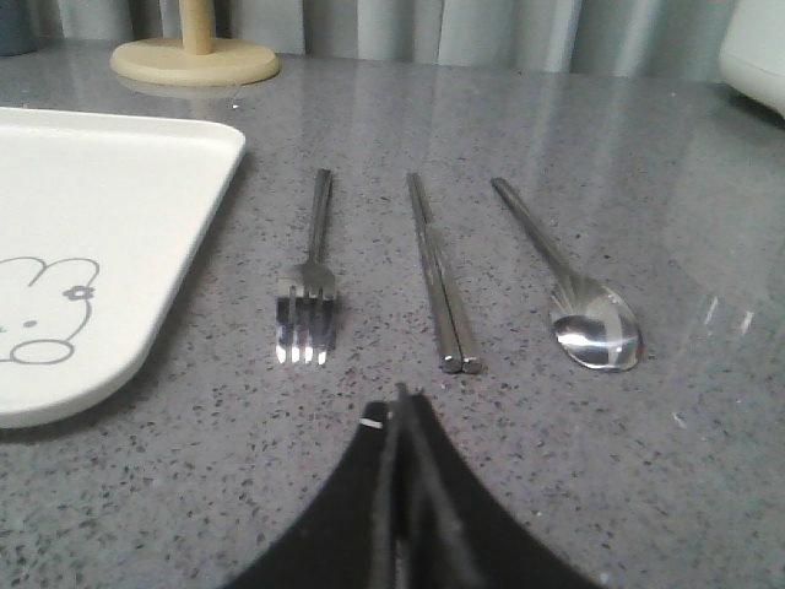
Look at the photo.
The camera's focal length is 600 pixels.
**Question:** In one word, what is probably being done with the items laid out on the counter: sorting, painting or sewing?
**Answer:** Sorting

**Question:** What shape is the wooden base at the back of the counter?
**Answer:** The wooden base is a flat, round disc.

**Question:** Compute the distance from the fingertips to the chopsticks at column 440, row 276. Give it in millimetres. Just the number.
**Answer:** 163

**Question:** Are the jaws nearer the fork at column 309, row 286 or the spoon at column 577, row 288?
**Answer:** fork

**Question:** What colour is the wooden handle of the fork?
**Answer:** The fork's handle is metal, not wooden; it's silver-grey.

